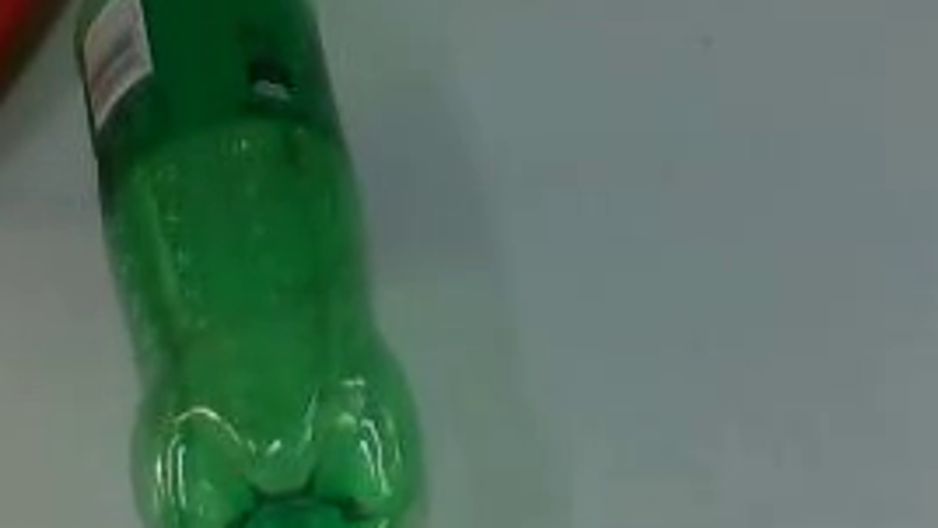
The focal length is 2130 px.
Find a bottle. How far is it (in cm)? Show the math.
Position in the image: (274, 445)
Edges: (106, 225), (356, 192)
Apparent span = sqrt((356 - 106)^2 + (225 - 192)^2) = 252 px
True span: about 5.8 cm
Distance = focal length * true span / apparent span = 2130 * 5.8 / 252 = 49.0 cm
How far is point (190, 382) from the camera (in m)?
0.457
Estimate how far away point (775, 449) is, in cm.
50.2
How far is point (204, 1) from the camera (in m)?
0.516
